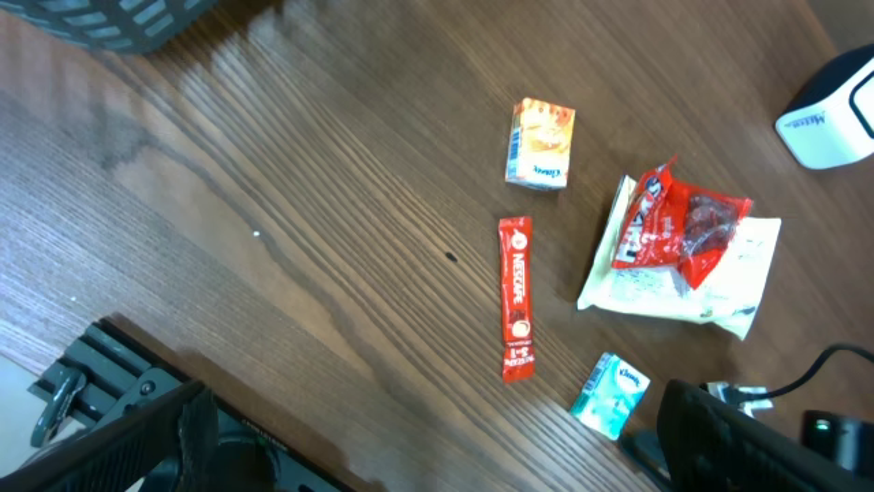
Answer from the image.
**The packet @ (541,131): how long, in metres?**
0.077

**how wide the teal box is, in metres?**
0.055

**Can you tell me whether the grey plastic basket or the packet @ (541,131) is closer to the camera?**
grey plastic basket

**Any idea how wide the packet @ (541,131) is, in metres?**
0.052

